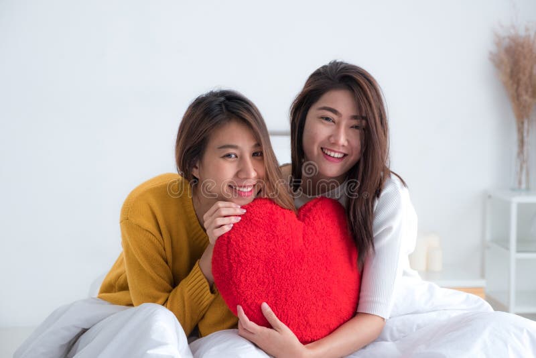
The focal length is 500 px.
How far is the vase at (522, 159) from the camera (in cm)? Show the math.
Opposite edges: (523, 120), (520, 191)
Real size ≈ 38.6 cm
Size in the image = √((523 − 520)² + (191 − 120)²) = 71 px
Distance from the camera = focal length × real size / size in the image = 500 × 38.6 / 71 = 271.8 cm
